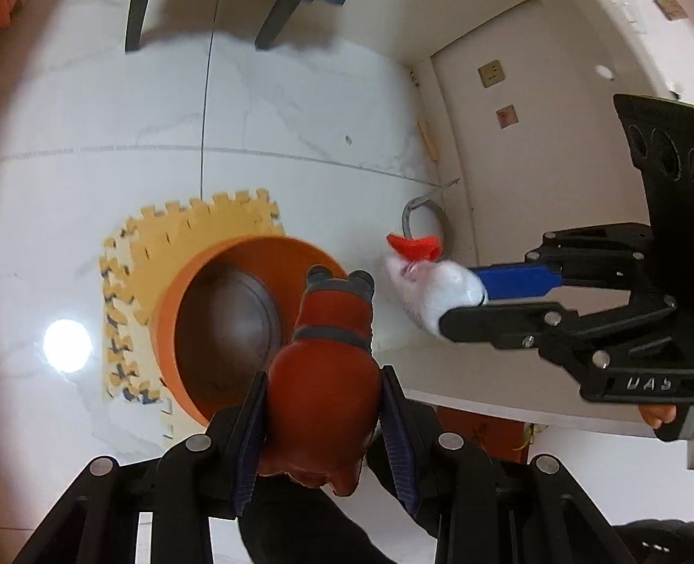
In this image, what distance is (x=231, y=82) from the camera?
0.67 m

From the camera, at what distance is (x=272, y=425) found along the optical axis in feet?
0.30

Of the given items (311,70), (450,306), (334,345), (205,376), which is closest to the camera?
(334,345)

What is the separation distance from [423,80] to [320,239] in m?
0.79

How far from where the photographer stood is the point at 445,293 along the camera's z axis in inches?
5.12

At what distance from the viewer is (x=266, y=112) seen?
0.71m

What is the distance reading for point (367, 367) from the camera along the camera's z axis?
103 mm

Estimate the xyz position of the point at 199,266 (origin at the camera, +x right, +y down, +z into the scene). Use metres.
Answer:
(-0.132, -0.015, 0.277)

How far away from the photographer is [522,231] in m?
0.83

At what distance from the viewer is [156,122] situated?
560mm

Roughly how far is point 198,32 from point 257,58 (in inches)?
7.27

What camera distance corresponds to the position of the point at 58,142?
43.1 cm

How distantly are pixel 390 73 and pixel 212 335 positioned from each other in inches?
41.11

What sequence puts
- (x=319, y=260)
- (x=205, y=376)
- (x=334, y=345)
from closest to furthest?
1. (x=334, y=345)
2. (x=319, y=260)
3. (x=205, y=376)

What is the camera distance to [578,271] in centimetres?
13.9

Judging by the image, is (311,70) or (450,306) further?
(311,70)

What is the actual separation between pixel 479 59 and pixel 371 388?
3.818 ft

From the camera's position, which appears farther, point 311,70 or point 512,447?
point 311,70

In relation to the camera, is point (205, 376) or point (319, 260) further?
point (205, 376)

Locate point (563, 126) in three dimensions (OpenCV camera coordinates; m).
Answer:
(0.587, -0.423, 0.682)

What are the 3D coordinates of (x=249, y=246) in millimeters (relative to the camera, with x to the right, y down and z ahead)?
(-112, -41, 370)

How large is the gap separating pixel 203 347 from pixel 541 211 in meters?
0.86
